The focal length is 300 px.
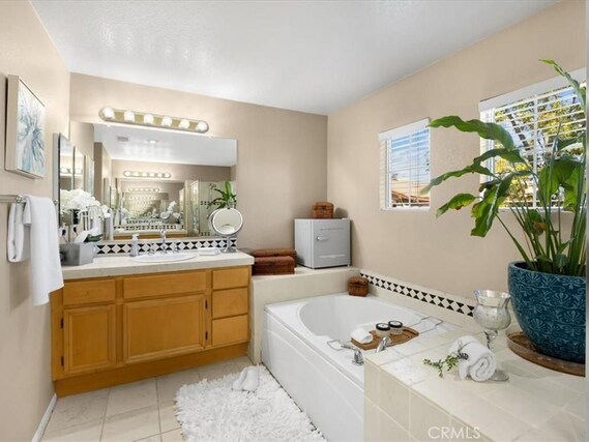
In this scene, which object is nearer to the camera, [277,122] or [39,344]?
[39,344]

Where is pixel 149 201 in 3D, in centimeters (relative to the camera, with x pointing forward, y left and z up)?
(293, 139, 19)

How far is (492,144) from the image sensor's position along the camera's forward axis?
79.8 inches

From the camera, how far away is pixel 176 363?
259 cm

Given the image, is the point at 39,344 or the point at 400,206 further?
the point at 400,206

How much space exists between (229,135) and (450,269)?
2.43m

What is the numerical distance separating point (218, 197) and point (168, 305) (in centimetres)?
120

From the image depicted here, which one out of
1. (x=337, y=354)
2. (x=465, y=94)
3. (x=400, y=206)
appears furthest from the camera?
(x=400, y=206)

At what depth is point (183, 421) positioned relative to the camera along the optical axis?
1.96 meters

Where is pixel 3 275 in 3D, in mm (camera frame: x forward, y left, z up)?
(1401, 1327, -250)

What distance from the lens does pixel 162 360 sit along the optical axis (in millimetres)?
2538

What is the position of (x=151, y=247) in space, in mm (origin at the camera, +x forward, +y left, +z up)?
(2911, 1360, -255)

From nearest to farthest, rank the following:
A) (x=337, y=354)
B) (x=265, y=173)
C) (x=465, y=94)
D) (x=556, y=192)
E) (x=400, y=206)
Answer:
(x=556, y=192) < (x=337, y=354) < (x=465, y=94) < (x=400, y=206) < (x=265, y=173)

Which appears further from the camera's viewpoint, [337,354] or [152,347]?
[152,347]

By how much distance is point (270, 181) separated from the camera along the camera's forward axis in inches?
134

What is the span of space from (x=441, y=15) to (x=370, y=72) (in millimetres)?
805

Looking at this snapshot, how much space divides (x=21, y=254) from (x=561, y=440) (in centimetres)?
223

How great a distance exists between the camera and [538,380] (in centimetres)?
116

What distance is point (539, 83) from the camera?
5.77 feet

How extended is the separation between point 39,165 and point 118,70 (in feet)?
3.96

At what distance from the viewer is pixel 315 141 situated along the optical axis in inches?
144

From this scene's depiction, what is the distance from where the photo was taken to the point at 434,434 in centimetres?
101

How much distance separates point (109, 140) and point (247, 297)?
1922mm
